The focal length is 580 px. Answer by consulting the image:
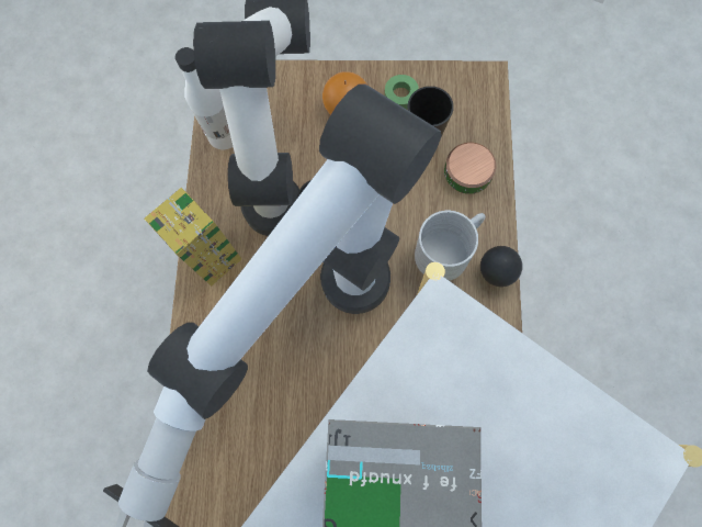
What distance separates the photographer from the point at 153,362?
73.1 centimetres

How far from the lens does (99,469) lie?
1799 millimetres

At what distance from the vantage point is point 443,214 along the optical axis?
0.91m

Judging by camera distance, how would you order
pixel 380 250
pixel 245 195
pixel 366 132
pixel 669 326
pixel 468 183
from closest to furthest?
pixel 366 132 → pixel 380 250 → pixel 245 195 → pixel 468 183 → pixel 669 326

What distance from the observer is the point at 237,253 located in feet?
3.12

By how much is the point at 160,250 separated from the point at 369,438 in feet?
6.12

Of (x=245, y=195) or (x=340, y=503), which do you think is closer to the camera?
(x=340, y=503)

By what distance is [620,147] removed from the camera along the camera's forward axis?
2.04 m

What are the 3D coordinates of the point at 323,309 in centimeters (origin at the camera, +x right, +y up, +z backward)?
(-4.6, -7.5, -95.9)

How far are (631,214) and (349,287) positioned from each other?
1469mm

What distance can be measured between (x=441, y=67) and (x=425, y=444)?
94.8cm

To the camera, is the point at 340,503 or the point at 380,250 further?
the point at 380,250

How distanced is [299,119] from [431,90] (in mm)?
252

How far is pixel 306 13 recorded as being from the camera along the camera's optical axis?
0.86m

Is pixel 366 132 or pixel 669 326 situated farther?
pixel 669 326

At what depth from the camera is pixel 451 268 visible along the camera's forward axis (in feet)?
2.91

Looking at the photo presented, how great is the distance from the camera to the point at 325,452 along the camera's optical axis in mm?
430

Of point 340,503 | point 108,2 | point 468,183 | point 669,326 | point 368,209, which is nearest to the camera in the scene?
point 340,503

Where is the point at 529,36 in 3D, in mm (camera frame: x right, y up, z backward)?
(671, 853, -2179)

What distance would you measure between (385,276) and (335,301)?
0.09 meters

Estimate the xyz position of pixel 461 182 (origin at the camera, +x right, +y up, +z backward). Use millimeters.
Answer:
(186, 136, -976)

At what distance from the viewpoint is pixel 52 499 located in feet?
5.84

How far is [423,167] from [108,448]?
5.286ft
